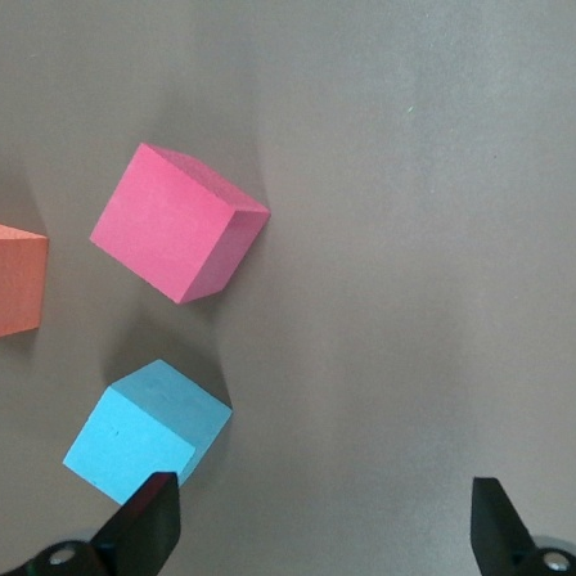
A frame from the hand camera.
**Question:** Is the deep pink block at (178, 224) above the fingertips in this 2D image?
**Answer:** Yes.

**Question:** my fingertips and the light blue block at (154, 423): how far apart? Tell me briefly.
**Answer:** Close to 0.152 meters.

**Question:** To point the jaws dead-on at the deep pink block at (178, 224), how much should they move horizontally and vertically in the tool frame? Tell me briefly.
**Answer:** Move the gripper 0.082 meters left and 0.100 meters up.

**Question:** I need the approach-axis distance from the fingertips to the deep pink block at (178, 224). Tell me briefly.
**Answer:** 0.099 meters along the approach axis.

